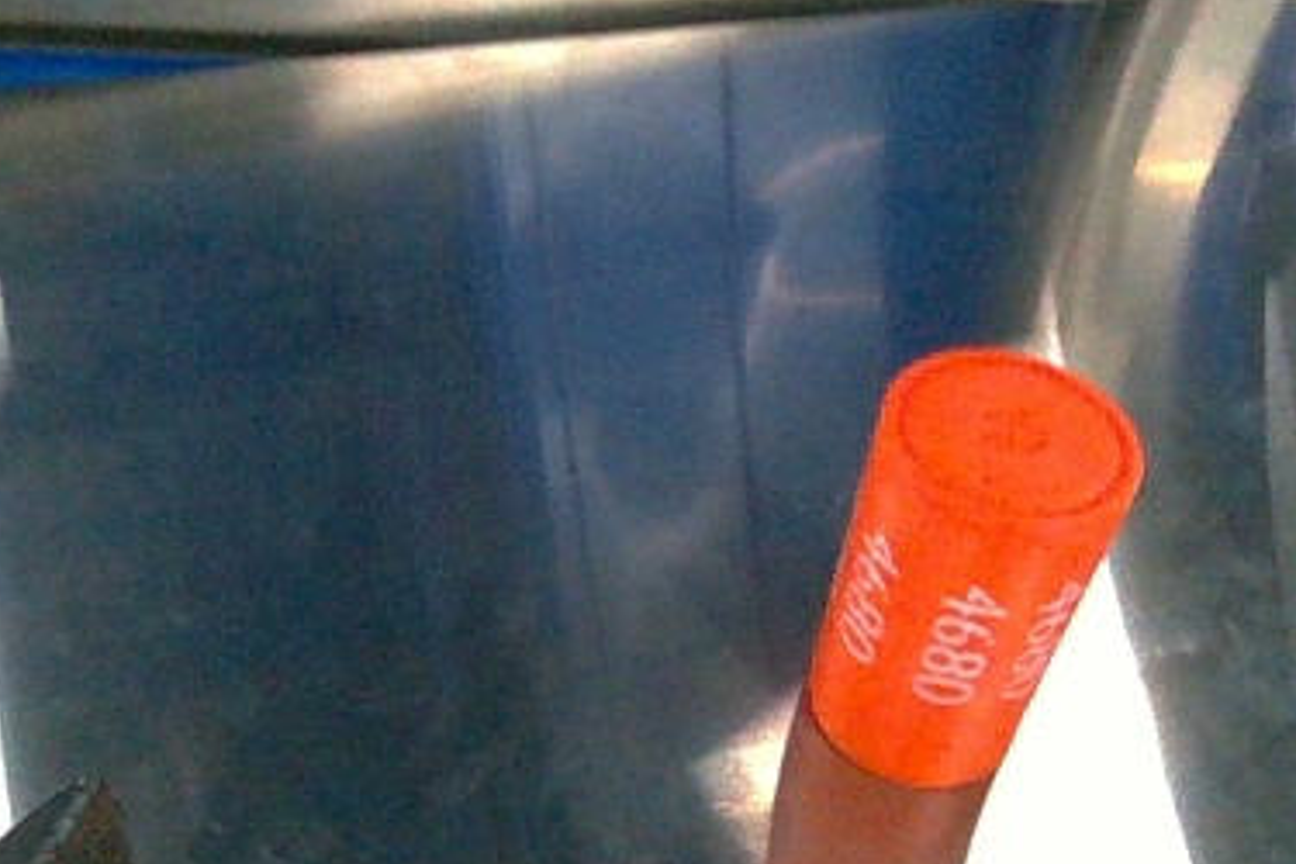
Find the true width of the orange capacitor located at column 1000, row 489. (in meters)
0.044 meters.

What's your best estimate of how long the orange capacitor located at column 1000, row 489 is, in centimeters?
9.1 centimeters.

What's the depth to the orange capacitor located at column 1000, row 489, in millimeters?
239 millimeters.

